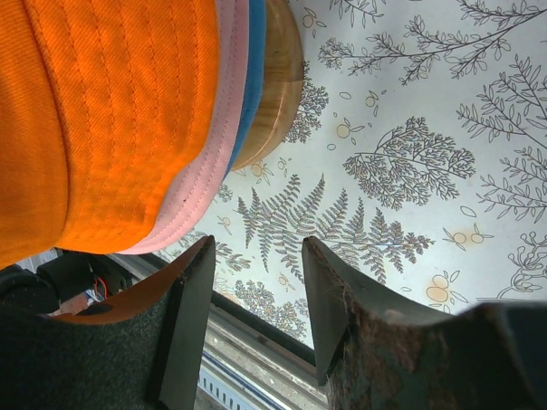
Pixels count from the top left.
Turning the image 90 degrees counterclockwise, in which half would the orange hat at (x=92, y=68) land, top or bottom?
bottom

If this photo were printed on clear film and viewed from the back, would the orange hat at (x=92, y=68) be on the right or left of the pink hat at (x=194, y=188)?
right

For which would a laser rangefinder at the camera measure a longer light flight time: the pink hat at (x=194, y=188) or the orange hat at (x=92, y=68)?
the pink hat

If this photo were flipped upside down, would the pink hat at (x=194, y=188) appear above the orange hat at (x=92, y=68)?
yes

